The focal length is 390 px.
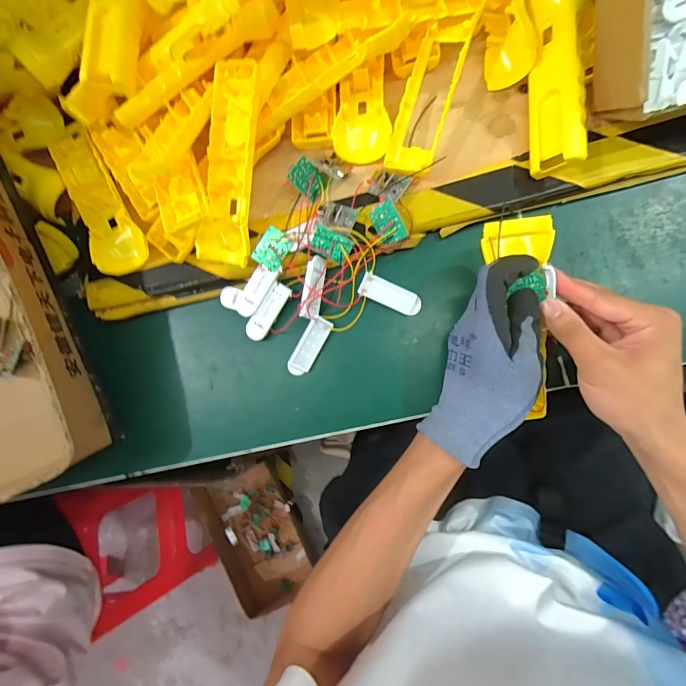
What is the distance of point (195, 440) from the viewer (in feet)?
1.24

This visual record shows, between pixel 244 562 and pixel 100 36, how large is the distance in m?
1.18

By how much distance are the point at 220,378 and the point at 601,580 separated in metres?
0.40

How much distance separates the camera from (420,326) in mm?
356

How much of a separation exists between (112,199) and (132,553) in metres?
1.17

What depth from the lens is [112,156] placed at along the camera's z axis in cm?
38.6

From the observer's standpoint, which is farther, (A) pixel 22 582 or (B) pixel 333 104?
(A) pixel 22 582

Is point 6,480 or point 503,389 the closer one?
point 503,389

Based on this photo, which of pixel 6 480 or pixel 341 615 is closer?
pixel 341 615

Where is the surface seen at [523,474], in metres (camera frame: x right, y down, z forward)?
(0.214, 0.155, 0.457)

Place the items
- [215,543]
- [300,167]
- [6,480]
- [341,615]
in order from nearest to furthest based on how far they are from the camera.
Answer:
1. [341,615]
2. [300,167]
3. [6,480]
4. [215,543]

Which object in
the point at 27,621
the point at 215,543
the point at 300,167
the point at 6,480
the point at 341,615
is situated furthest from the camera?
the point at 215,543

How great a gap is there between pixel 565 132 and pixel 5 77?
20.96 inches

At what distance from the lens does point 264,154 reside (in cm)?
36.6

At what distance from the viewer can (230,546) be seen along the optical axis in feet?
3.59

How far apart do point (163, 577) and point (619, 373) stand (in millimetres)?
1068

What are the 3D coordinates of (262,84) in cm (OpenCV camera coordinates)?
(-6.8, -21.8, 32.7)

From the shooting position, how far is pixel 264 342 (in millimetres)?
374

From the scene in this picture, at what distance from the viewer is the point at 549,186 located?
1.110ft

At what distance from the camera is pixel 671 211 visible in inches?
13.22

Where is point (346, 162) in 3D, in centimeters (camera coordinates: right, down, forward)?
(0.3, -16.7, 35.7)

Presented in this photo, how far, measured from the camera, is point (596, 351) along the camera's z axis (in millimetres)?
271

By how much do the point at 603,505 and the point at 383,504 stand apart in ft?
0.97
